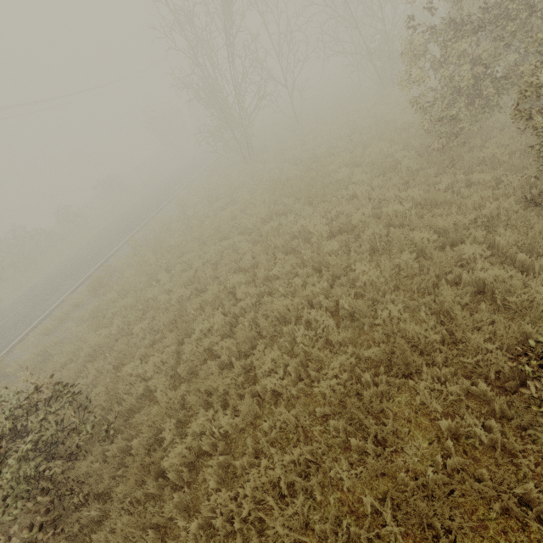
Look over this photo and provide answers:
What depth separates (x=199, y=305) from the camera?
817 cm

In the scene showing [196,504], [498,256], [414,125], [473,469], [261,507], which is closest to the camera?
[473,469]

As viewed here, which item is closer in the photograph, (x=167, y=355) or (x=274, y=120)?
(x=167, y=355)

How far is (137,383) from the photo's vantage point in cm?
643

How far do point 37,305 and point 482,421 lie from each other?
18.1 meters

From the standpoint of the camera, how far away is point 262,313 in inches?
267

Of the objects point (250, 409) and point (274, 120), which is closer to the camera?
point (250, 409)

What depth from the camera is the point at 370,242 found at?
22.3 feet

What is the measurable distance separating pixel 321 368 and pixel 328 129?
15115 mm

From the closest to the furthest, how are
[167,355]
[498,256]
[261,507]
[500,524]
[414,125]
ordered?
[500,524], [261,507], [498,256], [167,355], [414,125]

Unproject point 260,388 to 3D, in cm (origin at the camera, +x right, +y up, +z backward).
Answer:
(-21, -212, -494)

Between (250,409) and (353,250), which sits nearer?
(250,409)

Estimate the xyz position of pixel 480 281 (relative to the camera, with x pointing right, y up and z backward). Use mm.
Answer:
(3671, -171, -4766)

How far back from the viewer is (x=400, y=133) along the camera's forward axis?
1143cm

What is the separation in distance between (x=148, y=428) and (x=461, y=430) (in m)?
5.12

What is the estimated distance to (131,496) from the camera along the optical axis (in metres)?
4.49

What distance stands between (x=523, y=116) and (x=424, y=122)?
4167 millimetres

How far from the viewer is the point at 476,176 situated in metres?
6.77

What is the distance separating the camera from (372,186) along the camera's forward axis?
29.3ft

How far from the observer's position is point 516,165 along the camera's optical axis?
6316 mm

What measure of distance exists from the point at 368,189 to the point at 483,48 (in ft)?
12.8

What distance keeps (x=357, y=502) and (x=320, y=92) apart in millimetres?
33285

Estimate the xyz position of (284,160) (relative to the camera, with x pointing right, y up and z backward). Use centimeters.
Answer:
(72, 608, -1491)
